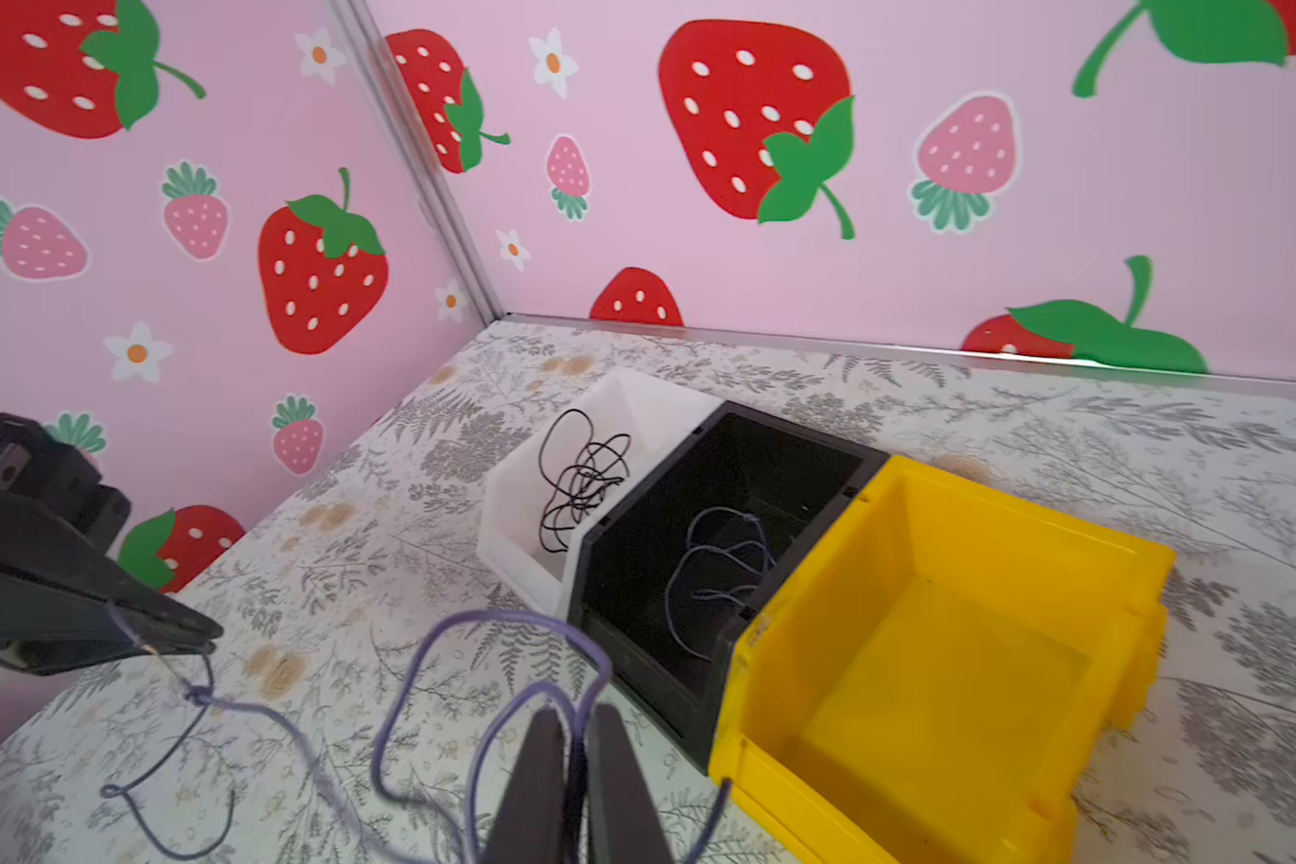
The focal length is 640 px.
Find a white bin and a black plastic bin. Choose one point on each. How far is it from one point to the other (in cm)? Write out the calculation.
White bin: pixel (632, 403), depth ≈ 53.4 cm
Black plastic bin: pixel (752, 462), depth ≈ 44.8 cm
Offset across the image ≈ 8.5 cm
Depth offset = 53.4 - 44.8 = 8.6 cm
Total distance = sqrt(offset across the image^2 + depth offset^2) = sqrt(8.5^2 + 8.6^2) = 12.1 cm
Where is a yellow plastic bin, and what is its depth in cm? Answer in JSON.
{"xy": [954, 643], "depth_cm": 33.9}
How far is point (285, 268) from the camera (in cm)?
78.3
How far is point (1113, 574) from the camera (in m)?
0.277
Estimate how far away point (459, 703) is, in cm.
43.3
